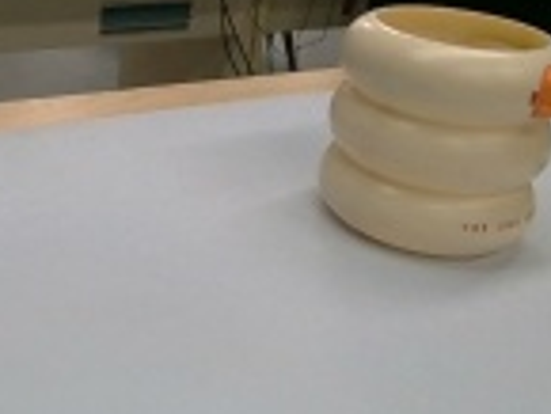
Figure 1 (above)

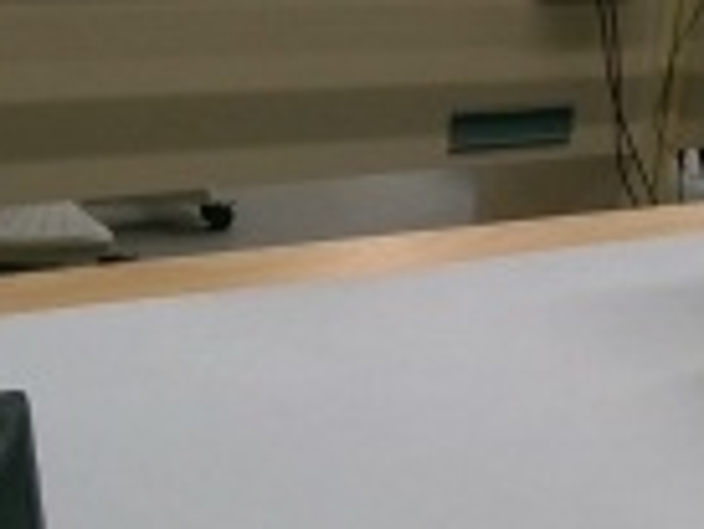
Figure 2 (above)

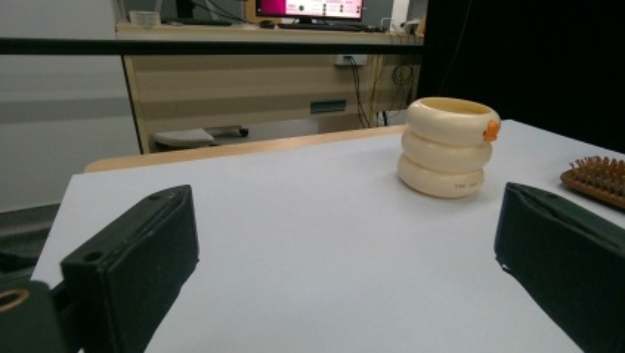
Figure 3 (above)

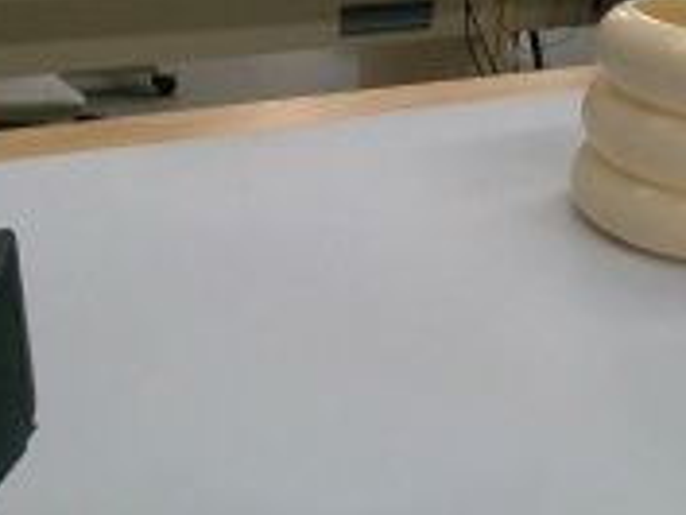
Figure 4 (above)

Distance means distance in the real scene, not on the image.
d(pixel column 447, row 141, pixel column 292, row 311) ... 201 mm
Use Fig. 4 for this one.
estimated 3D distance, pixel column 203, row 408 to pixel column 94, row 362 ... 46 mm
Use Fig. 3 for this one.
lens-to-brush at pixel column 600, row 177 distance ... 380 mm
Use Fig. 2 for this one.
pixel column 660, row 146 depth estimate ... 1803 mm
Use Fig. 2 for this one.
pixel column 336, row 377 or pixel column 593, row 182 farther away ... pixel column 593, row 182
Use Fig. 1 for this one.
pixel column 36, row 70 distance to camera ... 2286 mm
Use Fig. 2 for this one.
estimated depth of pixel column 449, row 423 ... 373 mm
